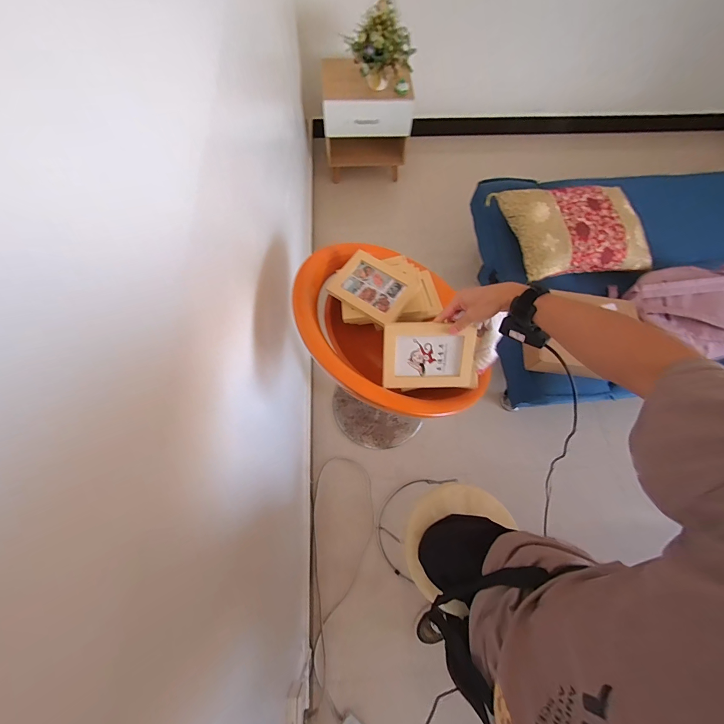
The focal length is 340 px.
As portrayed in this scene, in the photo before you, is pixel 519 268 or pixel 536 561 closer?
pixel 536 561

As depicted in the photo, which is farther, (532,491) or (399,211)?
(399,211)

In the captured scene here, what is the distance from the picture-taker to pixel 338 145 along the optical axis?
1.668 meters

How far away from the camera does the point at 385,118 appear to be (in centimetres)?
153.6

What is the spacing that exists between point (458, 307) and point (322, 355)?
239 mm

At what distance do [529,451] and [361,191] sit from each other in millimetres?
1559

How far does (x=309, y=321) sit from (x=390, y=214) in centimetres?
159.0

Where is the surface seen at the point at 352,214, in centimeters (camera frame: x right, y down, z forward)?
(-5.3, -85.7, 195.6)

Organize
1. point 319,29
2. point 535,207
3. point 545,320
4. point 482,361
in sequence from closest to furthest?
point 545,320 → point 482,361 → point 535,207 → point 319,29

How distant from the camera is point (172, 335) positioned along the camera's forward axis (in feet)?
1.629

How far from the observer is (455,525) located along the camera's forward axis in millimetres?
732

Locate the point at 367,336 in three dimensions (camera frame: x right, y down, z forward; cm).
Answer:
(1.3, -5.8, 76.2)

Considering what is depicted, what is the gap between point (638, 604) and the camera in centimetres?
23.8

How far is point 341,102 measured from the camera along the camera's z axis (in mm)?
1458

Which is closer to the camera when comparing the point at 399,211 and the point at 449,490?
the point at 449,490

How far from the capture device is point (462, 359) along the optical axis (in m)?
0.605

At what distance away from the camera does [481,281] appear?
1471 mm

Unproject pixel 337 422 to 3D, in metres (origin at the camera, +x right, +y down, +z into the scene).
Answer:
(-0.098, 0.241, 1.352)

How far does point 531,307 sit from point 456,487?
0.572m

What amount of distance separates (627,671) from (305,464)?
3.360 feet

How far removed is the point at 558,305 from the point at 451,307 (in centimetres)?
16.7

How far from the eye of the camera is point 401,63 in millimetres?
1382

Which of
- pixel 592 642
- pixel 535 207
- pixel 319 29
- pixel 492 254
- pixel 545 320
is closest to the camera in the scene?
pixel 592 642
